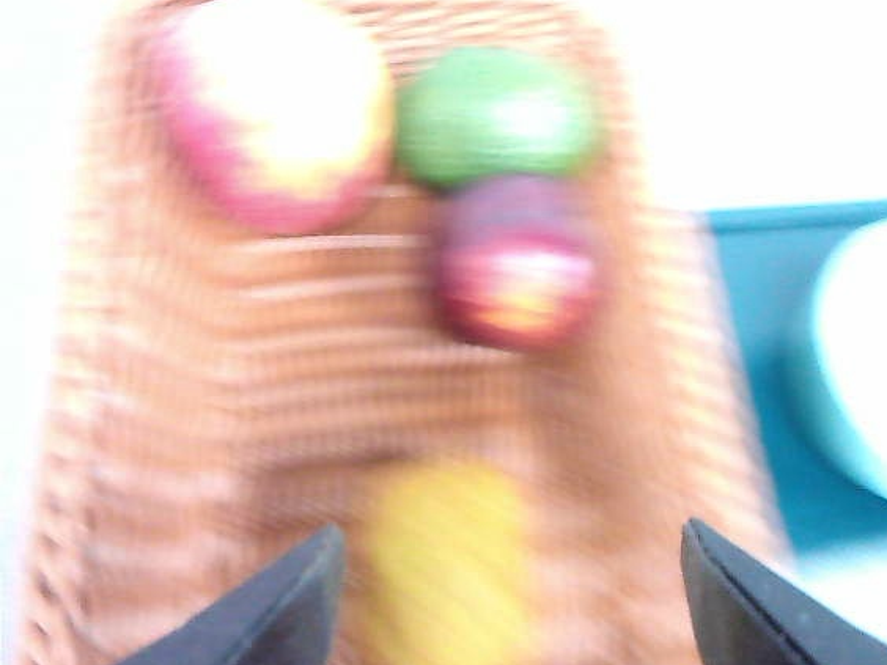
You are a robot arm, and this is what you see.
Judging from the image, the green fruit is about seven centimetres long.
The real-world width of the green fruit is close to five centimetres.
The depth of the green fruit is twenty-six centimetres.
